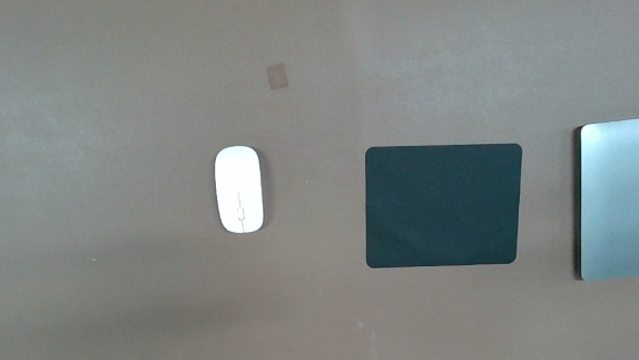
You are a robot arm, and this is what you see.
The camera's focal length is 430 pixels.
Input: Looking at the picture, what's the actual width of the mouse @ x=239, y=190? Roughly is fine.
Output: About 6 cm.
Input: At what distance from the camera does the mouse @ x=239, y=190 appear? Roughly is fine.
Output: About 57 cm.
